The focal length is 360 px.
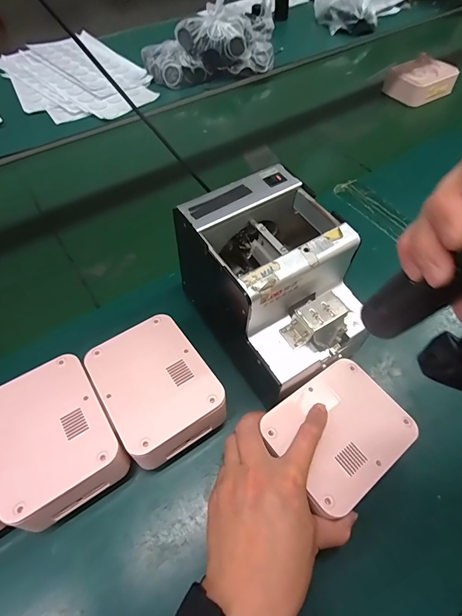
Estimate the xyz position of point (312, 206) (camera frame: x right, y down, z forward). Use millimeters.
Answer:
(80, -99, 356)

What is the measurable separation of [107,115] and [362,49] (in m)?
0.762

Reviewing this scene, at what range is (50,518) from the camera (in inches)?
11.90

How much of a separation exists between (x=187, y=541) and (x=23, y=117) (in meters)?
0.788

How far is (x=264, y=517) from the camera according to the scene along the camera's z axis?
0.826 ft

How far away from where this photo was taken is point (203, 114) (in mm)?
857

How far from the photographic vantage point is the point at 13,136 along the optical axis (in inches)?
26.79

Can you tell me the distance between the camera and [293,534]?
0.807 feet

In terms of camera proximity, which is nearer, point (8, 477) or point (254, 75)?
point (8, 477)

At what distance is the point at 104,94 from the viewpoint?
754 millimetres

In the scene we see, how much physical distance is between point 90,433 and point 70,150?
512mm

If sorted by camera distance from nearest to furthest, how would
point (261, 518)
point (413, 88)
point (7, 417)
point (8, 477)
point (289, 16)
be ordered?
point (261, 518)
point (8, 477)
point (7, 417)
point (413, 88)
point (289, 16)

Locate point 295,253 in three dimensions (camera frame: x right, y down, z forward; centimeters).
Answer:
(5.5, -4.7, 31.2)

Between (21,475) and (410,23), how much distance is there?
1.384m

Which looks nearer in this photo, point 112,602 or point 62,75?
point 112,602

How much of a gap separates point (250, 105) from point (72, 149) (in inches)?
17.73

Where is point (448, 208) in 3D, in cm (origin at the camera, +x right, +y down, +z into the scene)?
(10.5, -4.8, 17.6)

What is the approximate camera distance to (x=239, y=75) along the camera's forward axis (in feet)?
2.622

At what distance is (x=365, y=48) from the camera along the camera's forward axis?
1.024m

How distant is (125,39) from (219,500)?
3.426ft

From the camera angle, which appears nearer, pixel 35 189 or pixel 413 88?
pixel 35 189

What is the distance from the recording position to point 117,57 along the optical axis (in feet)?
2.825

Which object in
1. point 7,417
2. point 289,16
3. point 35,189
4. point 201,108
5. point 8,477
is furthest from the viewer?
point 289,16
